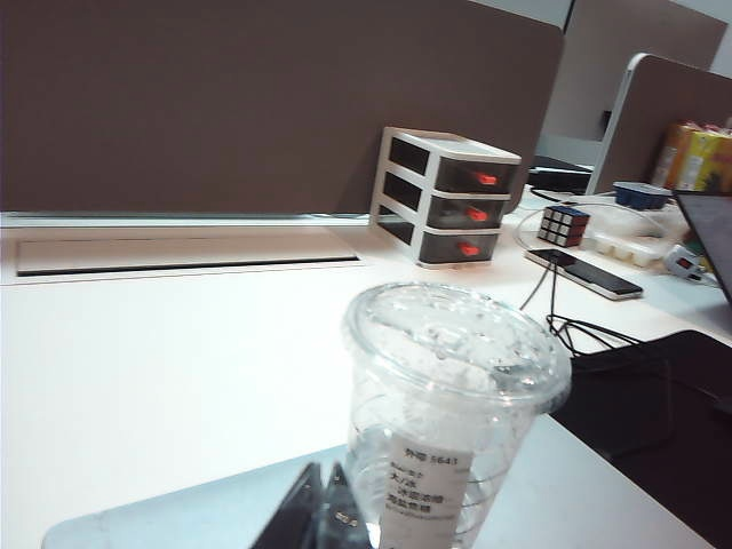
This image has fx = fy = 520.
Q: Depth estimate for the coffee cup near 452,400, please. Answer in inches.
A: roughly 7.2 in
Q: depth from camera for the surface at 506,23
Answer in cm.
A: roughly 78.8 cm
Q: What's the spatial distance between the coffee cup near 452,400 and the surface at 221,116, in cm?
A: roughly 56.6 cm
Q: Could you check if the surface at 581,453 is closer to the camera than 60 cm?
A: yes
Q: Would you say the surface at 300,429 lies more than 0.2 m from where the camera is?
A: yes
